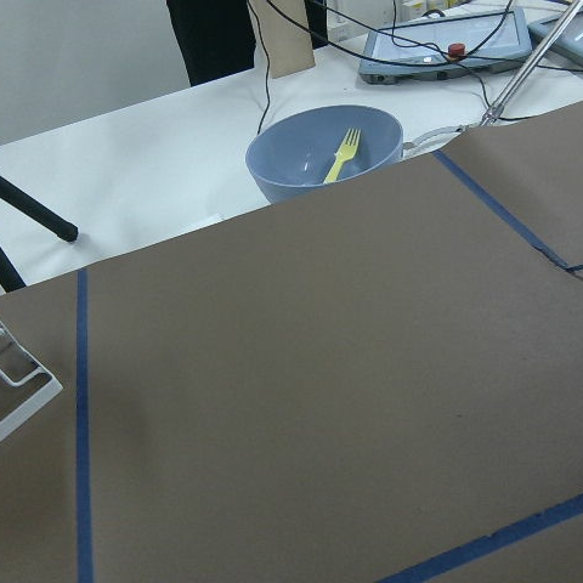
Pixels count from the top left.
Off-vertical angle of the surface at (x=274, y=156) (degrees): 31
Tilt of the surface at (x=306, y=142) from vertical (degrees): 38
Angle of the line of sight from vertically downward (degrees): 48
